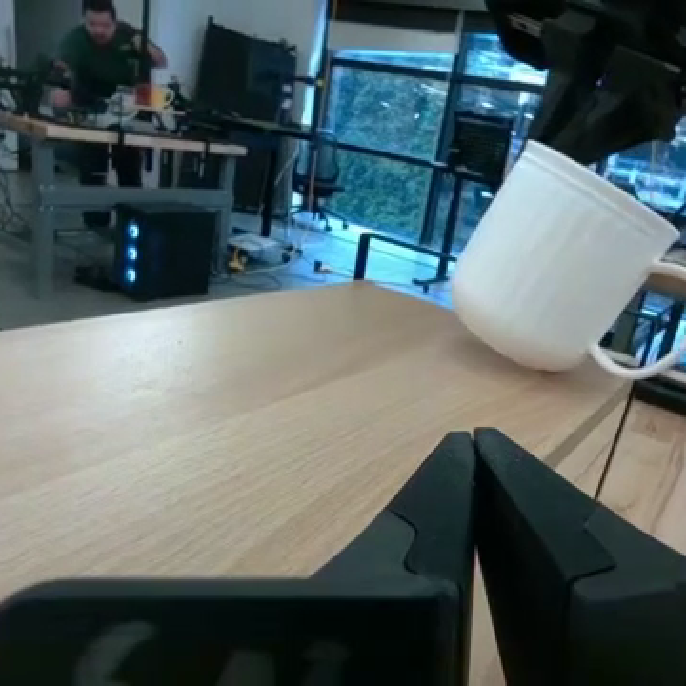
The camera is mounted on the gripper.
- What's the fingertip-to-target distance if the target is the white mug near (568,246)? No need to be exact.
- about 18 cm
